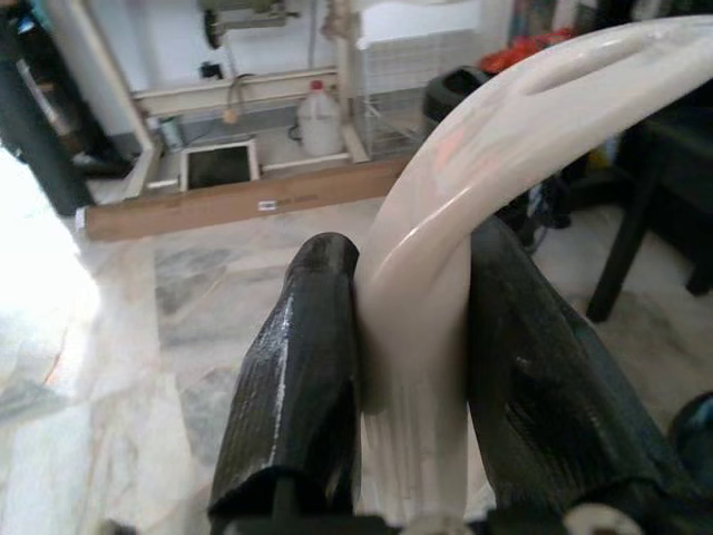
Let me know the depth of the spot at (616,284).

Approx. 0.899 m.

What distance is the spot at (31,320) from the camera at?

Approx. 1.085 m.

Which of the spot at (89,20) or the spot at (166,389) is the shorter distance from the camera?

The spot at (166,389).

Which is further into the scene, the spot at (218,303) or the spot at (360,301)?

The spot at (218,303).

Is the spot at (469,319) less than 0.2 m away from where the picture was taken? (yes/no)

Yes.

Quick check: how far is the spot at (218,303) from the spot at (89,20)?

Approx. 0.864 m.

